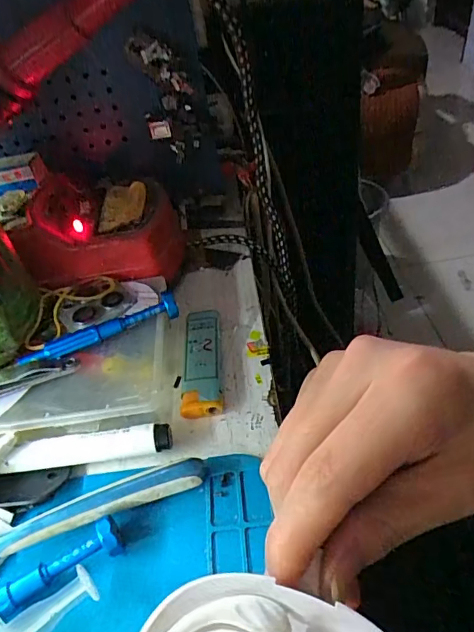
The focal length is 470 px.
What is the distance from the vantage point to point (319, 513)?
5.89 inches

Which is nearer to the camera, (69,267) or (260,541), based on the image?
(260,541)

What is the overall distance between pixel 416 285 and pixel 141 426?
1.540 m

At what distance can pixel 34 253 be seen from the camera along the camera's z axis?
0.982ft

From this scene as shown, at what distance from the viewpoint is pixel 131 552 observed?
0.695 feet

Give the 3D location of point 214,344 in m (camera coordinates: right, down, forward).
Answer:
(-0.014, 0.018, 0.288)

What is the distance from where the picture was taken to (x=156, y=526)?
21.8 centimetres

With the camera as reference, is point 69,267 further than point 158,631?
Yes

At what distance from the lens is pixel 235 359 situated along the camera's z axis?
0.939 ft

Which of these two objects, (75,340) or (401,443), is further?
(75,340)

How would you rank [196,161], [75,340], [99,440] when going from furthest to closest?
[196,161] → [75,340] → [99,440]

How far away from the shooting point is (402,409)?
0.506 feet

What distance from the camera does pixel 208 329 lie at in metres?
0.297

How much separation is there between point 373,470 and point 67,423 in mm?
157

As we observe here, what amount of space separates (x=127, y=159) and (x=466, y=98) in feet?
8.770

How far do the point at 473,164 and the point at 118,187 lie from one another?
106.28 inches

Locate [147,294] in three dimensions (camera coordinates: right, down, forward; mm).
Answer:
(-57, -13, 299)

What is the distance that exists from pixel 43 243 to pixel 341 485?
0.774ft

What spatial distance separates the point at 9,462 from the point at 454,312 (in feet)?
5.154

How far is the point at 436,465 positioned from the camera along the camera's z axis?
16.7 cm

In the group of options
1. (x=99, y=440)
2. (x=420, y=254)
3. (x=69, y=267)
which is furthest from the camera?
(x=420, y=254)

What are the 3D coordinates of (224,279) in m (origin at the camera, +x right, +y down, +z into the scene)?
(-0.009, -0.027, 0.352)

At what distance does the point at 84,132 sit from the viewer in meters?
0.347
